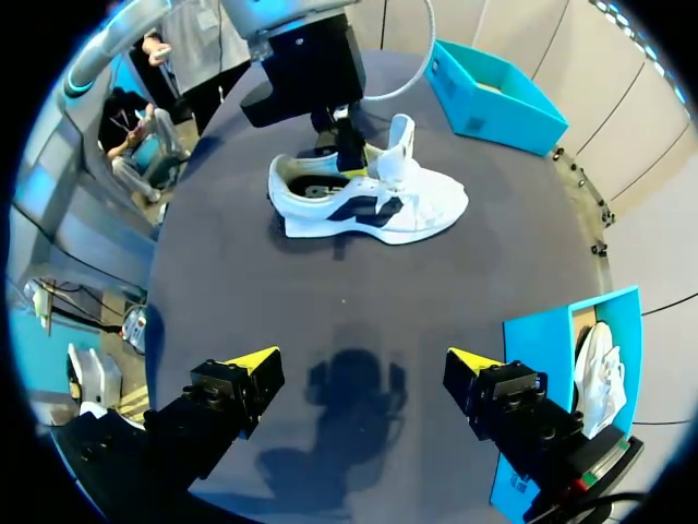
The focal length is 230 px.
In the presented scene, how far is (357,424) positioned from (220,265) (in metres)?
0.318

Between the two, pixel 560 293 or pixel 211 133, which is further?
pixel 211 133

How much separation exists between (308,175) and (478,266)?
0.293 m

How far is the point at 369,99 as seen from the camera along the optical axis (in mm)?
457

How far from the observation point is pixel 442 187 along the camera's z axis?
1.007ft

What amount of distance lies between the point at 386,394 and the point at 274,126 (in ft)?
1.866

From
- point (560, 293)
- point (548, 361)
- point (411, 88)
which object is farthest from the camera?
point (411, 88)

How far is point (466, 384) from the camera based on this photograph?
0.299 feet

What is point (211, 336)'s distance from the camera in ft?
0.948

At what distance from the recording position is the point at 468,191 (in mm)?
378

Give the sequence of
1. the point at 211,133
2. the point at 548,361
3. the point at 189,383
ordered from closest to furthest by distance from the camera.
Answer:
the point at 189,383 → the point at 548,361 → the point at 211,133

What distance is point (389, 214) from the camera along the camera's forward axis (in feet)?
0.978

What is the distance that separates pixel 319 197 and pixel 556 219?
0.502 meters

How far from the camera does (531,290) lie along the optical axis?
0.325 m

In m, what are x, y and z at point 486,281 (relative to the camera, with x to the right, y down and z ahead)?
(0.195, 0.020, 0.328)

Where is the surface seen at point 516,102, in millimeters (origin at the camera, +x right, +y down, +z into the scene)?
(316, -346, 301)

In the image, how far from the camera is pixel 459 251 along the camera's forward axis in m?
0.341

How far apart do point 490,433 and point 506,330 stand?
0.983 feet

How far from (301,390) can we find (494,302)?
315 mm

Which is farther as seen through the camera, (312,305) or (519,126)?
(519,126)

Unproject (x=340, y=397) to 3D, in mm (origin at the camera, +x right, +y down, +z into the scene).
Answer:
(-31, 174, 274)

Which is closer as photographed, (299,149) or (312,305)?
(312,305)

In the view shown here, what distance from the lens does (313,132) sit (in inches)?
16.30
